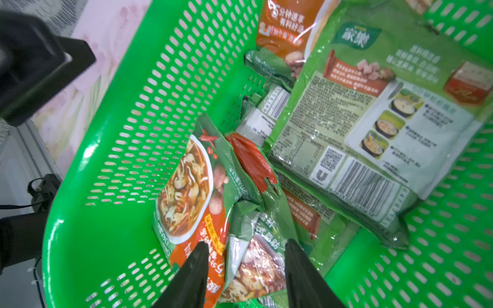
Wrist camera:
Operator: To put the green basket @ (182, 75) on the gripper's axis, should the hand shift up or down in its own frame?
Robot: Up
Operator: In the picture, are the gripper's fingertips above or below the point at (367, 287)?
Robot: Above
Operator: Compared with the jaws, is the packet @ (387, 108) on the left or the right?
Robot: Right
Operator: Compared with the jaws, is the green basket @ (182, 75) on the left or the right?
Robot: Left
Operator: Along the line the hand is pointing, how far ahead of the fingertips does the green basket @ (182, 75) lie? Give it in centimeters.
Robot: Approximately 11.1 centimeters
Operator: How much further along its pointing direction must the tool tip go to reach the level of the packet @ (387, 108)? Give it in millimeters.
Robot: Approximately 66 millimeters
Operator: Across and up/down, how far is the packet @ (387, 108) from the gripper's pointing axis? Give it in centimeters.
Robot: 10.6 centimeters right, then 5.7 centimeters up
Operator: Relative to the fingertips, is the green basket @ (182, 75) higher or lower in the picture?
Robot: Higher
